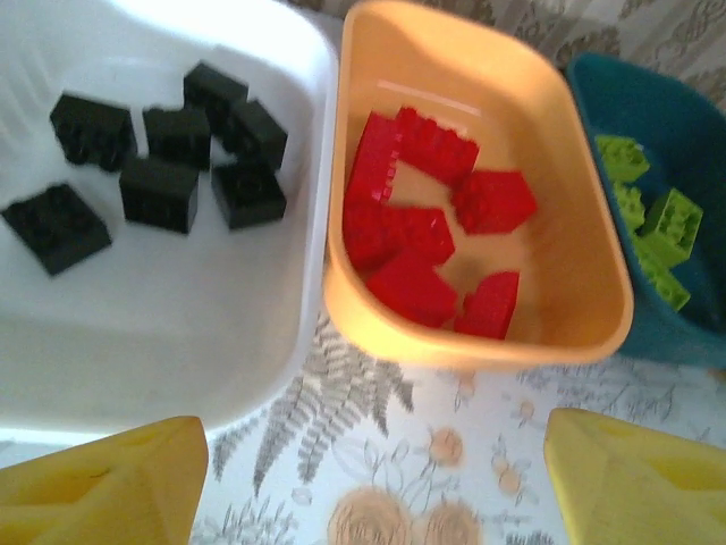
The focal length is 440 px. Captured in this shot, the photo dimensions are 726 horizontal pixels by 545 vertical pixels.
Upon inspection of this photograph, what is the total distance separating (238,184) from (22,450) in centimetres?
15.0

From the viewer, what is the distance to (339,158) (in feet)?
0.69

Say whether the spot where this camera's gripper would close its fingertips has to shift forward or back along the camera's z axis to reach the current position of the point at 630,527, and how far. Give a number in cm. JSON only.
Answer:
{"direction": "back", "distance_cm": 2.9}

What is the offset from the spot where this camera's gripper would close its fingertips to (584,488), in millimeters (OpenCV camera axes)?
(37, 4, -16)

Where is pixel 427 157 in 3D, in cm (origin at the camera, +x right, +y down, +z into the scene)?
(4.1, -7.9, 30.1)

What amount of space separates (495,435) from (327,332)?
0.11 metres

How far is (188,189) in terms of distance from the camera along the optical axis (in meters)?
0.21

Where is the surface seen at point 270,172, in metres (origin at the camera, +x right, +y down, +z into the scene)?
(-0.054, -0.056, 0.245)

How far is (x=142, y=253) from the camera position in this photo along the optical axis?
0.23 metres

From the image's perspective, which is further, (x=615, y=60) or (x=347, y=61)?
(x=615, y=60)

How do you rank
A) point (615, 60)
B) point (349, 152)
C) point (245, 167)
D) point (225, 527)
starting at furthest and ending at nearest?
point (615, 60) > point (349, 152) > point (245, 167) > point (225, 527)

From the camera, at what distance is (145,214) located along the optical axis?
22.4 cm

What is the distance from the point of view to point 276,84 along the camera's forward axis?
0.28 meters

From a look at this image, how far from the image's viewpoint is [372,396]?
230 mm

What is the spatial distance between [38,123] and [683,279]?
44.8cm

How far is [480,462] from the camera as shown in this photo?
0.760ft

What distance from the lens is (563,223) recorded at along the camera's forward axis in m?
0.28

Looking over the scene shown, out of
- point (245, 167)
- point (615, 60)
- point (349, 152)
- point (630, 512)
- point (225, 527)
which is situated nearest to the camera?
point (630, 512)

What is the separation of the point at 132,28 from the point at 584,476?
307mm

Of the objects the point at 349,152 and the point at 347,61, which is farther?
the point at 349,152

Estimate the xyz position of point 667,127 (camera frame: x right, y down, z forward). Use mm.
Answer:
(263, -127, 383)

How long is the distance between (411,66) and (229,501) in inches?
11.92

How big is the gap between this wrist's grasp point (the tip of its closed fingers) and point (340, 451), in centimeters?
13.1

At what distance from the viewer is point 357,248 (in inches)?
9.58

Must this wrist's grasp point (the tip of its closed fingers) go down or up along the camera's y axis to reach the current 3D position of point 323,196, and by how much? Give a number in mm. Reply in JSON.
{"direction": "up", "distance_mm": 68}

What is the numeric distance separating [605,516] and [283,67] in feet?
0.92

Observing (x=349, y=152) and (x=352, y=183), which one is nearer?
(x=352, y=183)
